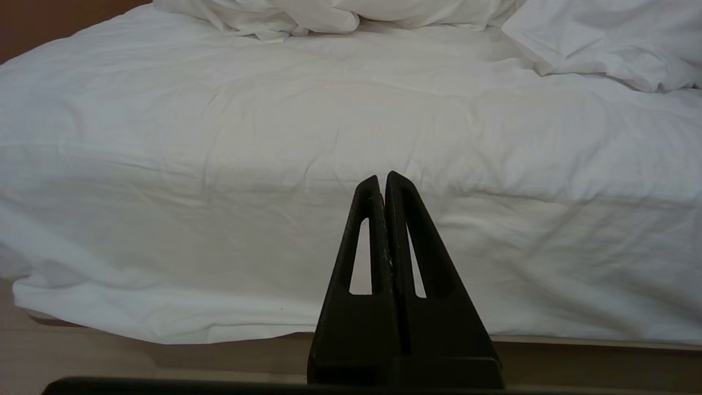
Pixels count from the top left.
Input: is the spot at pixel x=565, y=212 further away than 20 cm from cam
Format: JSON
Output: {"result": true}
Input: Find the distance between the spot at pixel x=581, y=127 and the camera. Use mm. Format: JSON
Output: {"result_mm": 403}
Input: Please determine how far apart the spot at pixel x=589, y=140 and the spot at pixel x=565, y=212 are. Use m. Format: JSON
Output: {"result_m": 0.087}
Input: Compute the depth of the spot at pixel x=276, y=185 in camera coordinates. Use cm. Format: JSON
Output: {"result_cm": 37.8}
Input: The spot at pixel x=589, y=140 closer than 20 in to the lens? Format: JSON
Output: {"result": true}
